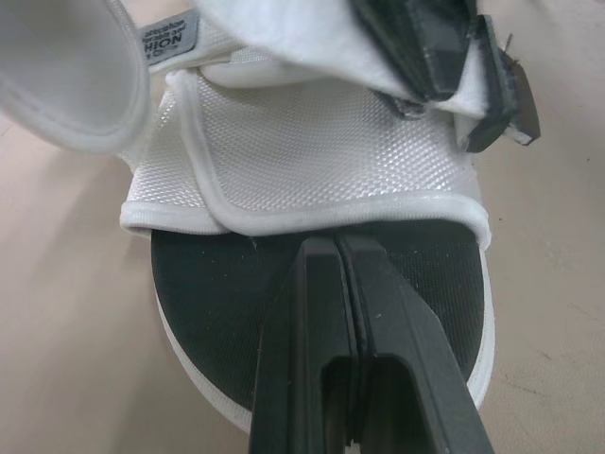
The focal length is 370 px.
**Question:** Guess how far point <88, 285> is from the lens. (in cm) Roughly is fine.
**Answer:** roughly 11 cm

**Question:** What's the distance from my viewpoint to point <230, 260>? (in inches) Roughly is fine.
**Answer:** roughly 4 in

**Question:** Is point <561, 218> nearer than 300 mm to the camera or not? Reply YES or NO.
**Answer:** YES

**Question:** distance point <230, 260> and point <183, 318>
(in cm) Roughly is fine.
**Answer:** roughly 2 cm

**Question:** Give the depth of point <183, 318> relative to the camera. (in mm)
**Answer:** roughly 99 mm

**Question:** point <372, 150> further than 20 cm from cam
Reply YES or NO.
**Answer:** NO

